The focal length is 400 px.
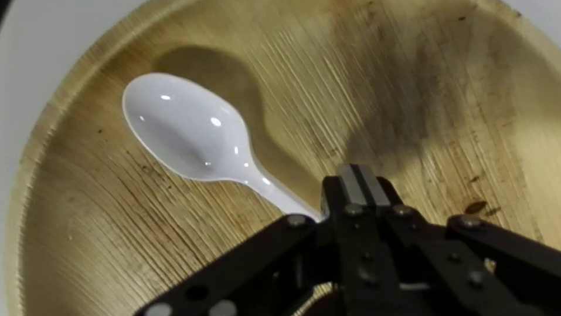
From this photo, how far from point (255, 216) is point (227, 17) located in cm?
8.7

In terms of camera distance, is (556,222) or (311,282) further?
(556,222)

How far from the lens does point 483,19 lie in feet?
0.511

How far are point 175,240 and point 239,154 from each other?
0.052 m

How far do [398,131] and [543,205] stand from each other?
7.0cm

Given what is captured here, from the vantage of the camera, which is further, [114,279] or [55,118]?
[114,279]

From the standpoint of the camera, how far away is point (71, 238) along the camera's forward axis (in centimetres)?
18.6

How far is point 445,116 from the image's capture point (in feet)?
0.572

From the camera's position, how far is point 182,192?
0.183m

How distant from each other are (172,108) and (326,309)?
0.110m

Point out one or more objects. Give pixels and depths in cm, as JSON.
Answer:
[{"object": "round tan wooden plate", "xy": [123, 268], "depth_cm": 19.0}]

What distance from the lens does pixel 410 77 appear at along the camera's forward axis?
0.569 feet

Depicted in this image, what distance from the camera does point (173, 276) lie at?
18.7cm

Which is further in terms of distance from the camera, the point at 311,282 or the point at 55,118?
the point at 55,118

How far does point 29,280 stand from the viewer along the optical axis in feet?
0.575

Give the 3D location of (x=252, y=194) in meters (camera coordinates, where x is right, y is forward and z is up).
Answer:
(-0.012, 0.182, -0.016)

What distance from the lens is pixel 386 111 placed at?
175 mm

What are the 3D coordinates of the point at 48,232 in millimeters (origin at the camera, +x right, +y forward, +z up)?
(-103, 179, -33)
